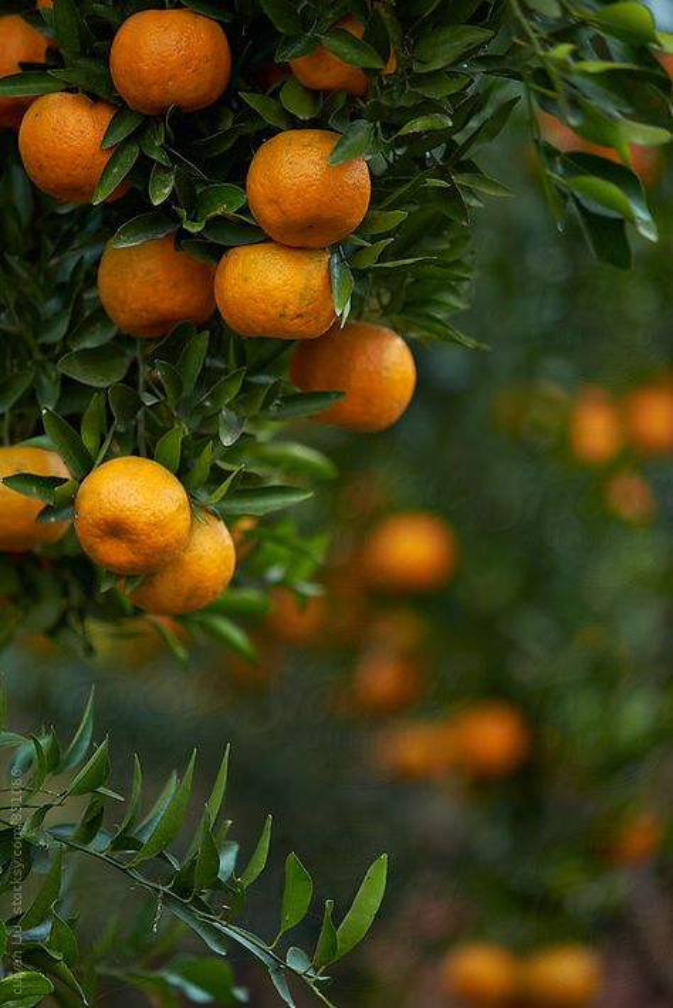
[INFO] the orange near [358, 375] aperture needed: 66 mm.
[INFO] the green leaf near [168, 819] real-world length: 62 mm.
[INFO] the ripe orange near [307, 189] physical width: 58 mm.
[INFO] Distance (the ripe orange near [307, 189], the orange near [358, 375]): 155 mm.
